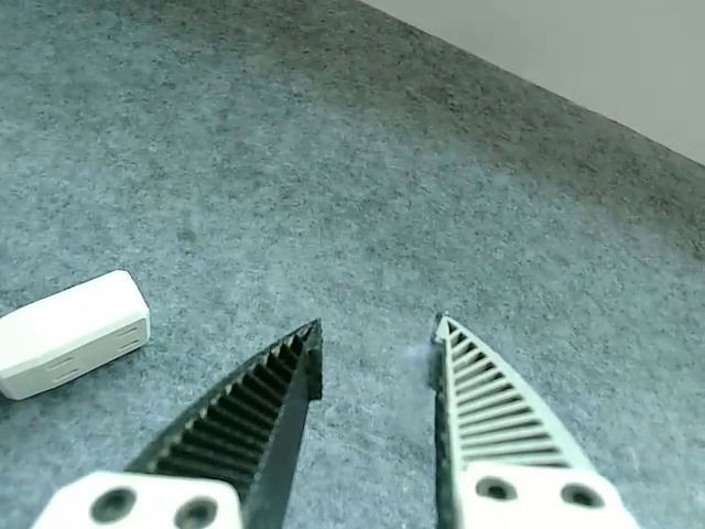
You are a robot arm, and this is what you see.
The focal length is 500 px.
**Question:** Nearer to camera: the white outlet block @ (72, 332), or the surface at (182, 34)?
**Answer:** The white outlet block @ (72, 332).

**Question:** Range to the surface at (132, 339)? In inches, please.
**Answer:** About 7.0in.

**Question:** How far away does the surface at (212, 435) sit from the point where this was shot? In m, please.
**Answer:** About 0.090m.

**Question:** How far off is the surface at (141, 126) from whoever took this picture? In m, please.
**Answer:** About 0.239m.

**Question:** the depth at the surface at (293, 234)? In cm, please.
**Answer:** About 23.6cm.

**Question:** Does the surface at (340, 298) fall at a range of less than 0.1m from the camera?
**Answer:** Nope.

